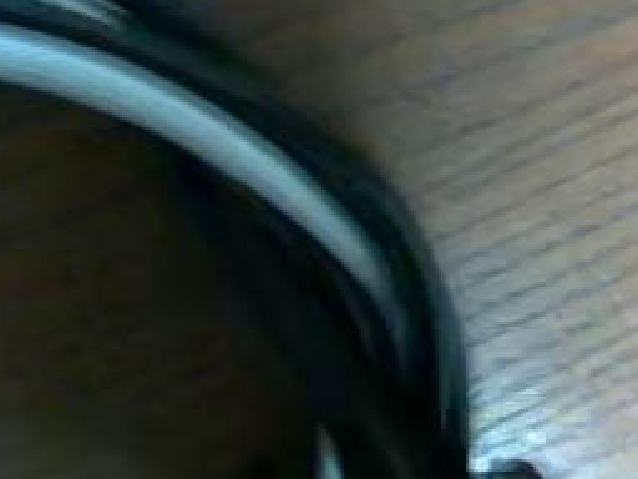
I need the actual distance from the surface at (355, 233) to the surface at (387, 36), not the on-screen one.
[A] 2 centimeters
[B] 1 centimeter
[A]
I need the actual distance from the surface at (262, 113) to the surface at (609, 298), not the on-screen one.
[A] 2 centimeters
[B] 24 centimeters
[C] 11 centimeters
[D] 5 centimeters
[D]
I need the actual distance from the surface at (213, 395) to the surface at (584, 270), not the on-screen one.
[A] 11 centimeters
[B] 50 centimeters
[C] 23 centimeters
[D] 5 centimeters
[D]
